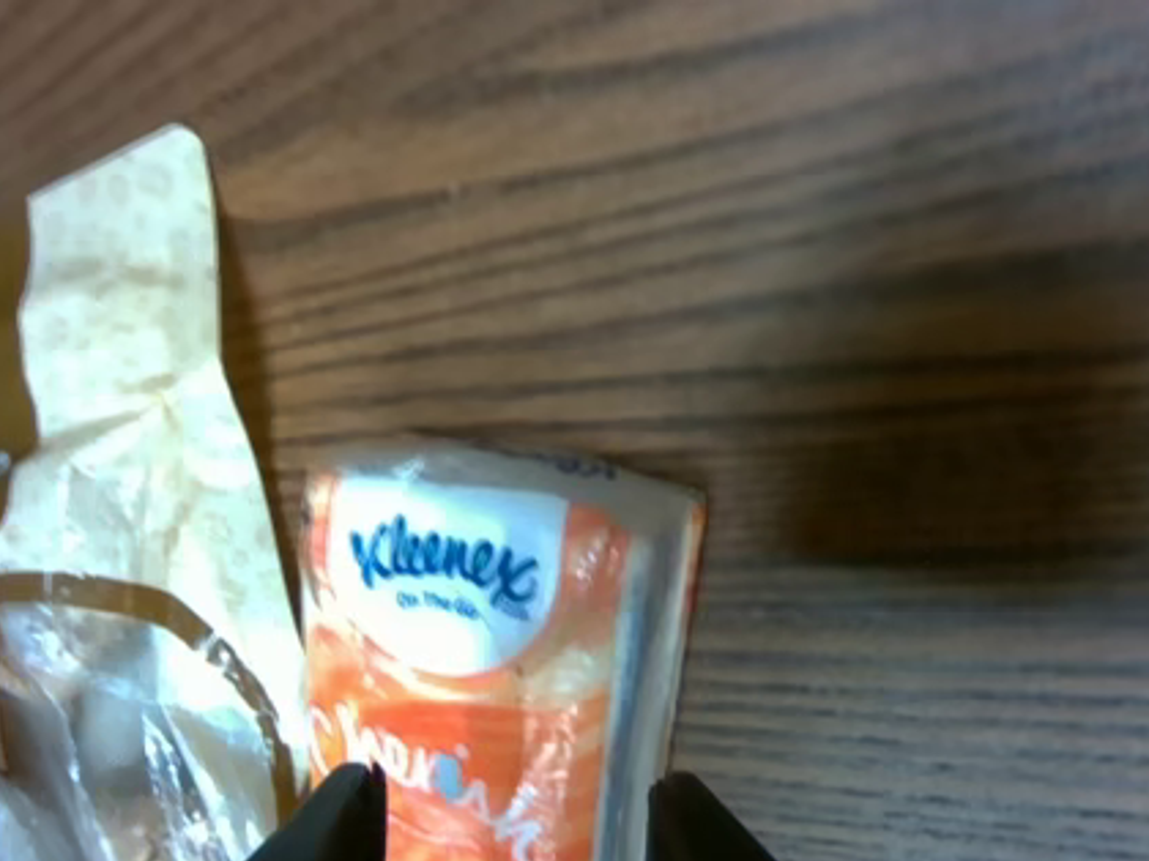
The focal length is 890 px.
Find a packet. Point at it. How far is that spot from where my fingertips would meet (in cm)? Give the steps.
Where the fingertips would meet: pixel (523, 813), depth ≈ 9.5 cm
Packet: pixel (499, 561), depth ≈ 11.2 cm
Forward = object depth - fingertip depth = 11.2 - 9.5 = 1.7 cm
Right of the fingertips ≈ -0.3 cm
Down from the fingertips ≈ -2.6 cm
Straight-line distance = √(forward² + right² + down²) = √(1.7² + (-0.3)² + (-2.6)²) = 3.1 cm
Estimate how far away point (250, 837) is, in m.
0.17
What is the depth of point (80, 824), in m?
0.18
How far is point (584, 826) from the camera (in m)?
0.12
